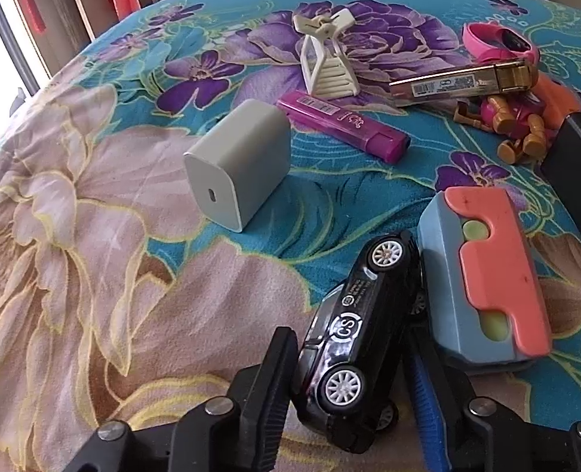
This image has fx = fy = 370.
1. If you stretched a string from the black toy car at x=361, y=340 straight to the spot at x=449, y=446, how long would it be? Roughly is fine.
4 centimetres
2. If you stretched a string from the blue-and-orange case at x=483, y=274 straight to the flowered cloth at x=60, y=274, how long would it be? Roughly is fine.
19 centimetres
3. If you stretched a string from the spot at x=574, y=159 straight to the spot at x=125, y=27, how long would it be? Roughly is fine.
47 centimetres
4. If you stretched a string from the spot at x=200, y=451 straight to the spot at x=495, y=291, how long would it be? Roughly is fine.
10 centimetres
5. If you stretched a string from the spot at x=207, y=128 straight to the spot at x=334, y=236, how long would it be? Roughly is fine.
12 centimetres
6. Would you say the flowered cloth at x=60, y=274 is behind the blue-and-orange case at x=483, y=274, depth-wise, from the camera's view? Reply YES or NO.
YES
